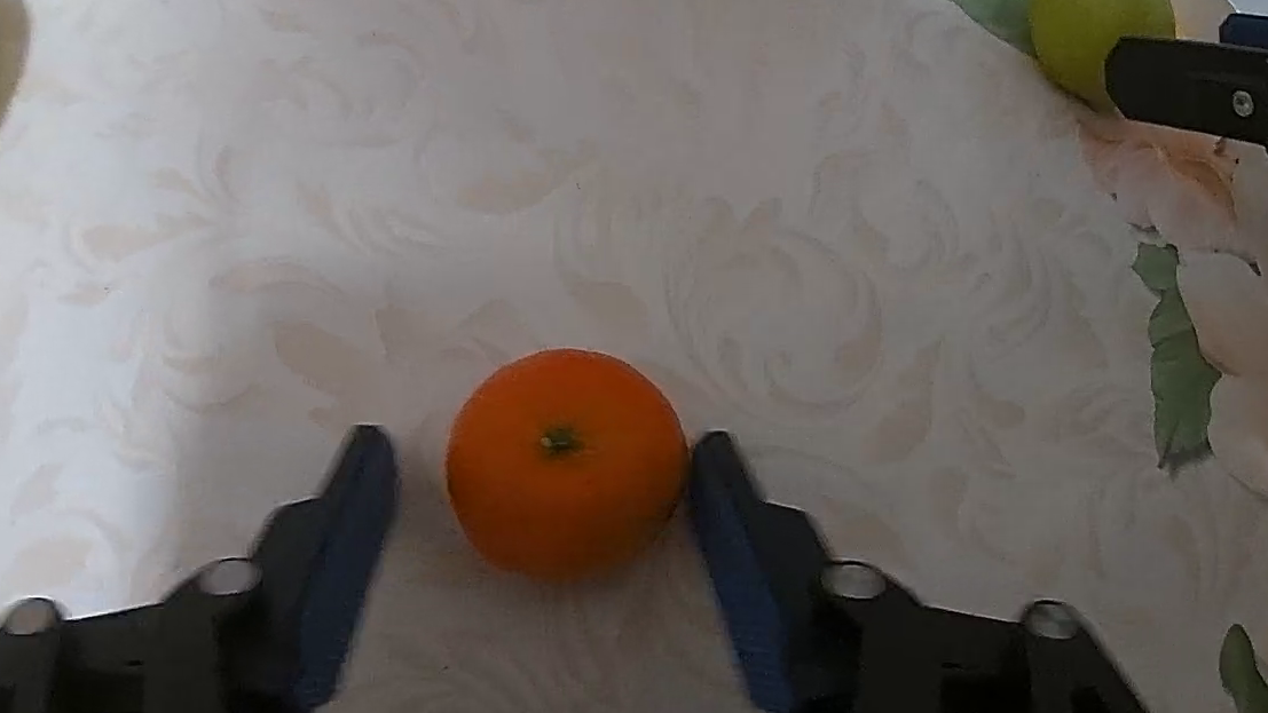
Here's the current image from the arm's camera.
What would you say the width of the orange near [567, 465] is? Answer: Roughly 37 millimeters.
